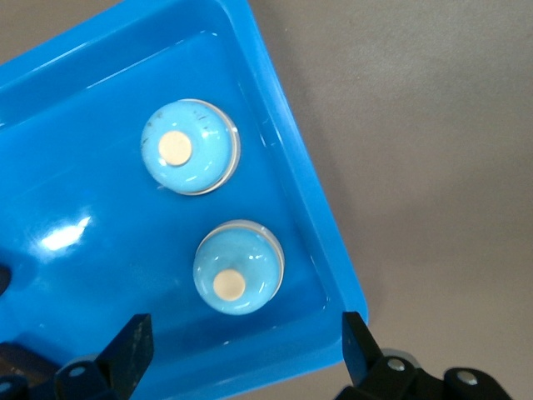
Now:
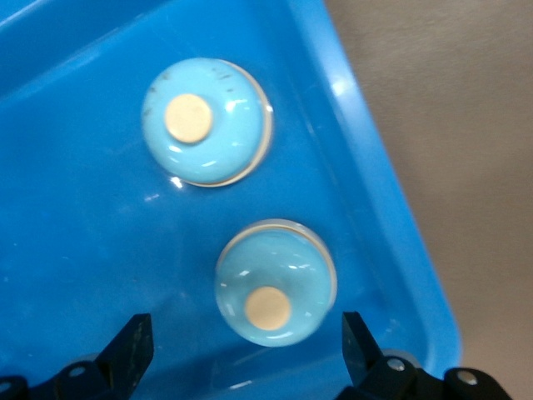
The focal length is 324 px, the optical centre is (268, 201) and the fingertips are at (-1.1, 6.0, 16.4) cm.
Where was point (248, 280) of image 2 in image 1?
[216, 265]
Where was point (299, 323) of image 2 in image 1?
[253, 296]
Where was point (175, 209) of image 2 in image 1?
[167, 212]
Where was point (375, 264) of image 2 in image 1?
[313, 255]
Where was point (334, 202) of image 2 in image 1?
[284, 207]
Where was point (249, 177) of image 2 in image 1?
[222, 186]
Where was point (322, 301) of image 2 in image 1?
[270, 280]
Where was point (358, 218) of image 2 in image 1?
[300, 220]
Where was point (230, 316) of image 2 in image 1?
[203, 292]
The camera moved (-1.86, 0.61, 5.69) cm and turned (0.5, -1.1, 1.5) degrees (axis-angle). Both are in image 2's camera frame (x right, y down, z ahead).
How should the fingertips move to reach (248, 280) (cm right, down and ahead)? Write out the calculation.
Match in image 1: (216, 265)
Lens distortion: small
Without the rotation = (216, 265) rotated by (-0.5, 1.1, -1.5) degrees = (224, 269)
Disparity in x = 224 - 248 = -24 px
Pixels from centre = 224 - 268 = -44 px
Depth = (focal length · move right - pixels from centre · move ahead) / disparity = (324 · (-1.86) - (-44) · 5.69) / (-24) = (-602.64 - (-250.36)) / (-24) = -352.28 / (-24) = 14.7 cm
Right of the camera = (x - centre x) · depth / focal length = (248 - 268) · 14.7 / 324 = -0.9 cm
Down from the camera = (y - centre y) · depth / focal length = (280 - 201) · 14.7 / 324 = 3.6 cm
From the fingertips = (right, down, depth) - fingertips = (-0.9, 3.6, 14.7) - (-1.1, 6.0, 16.4) = (0.2, -2.4, -1.7) cm
Between the fingers? no
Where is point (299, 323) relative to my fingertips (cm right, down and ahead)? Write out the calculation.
Match in image 1: (253, 296)
Lens distortion: small
Without the rotation = (253, 296) rotated by (-0.5, 1.1, -1.5) degrees = (262, 299)
Disparity in x = 262 - 299 = -37 px
Pixels from centre = 262 - 268 = -6 px
Depth = (focal length · move right - pixels from centre · move ahead) / disparity = (324 · (-1.86) - (-6) · 5.69) / (-37) = (-602.64 - (-34.14)) / (-37) = -568.5 / (-37) = 15.4 cm
Right of the camera = (x - centre x) · depth / focal length = (299 - 268) · 15.4 / 324 = 1.5 cm
Down from the camera = (y - centre y) · depth / focal length = (323 - 201) · 15.4 / 324 = 5.8 cm
From the fingertips = (right, down, depth) - fingertips = (1.5, 5.8, 15.4) - (-1.1, 6.0, 16.4) = (2.6, -0.2, -1.0) cm
Between the fingers? maybe
